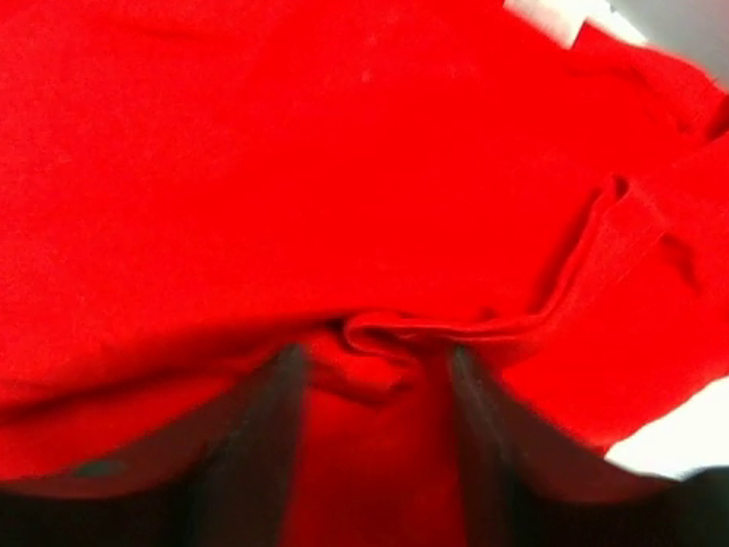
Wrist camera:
Is it more than 0.074 metres from the camera to the surface at column 471, row 376?
(A) Yes
(B) No
Answer:
A
Can you estimate how far the surface at column 506, row 160 is from the surface at column 358, row 191?
(A) 0.027 metres
(B) 0.079 metres
(C) 0.046 metres
Answer:
C
dist the surface at column 49, row 175 to the surface at column 471, row 376?
(A) 0.115 metres
(B) 0.069 metres
(C) 0.042 metres
Answer:
A
Based on this photo, what's the distance between the surface at column 330, row 76 and the surface at column 484, row 305?
(A) 0.157 metres
(B) 0.078 metres
Answer:
B
What's the distance to the surface at column 347, row 267 from the camera position?
(A) 0.081 metres
(B) 0.161 metres
Answer:
B
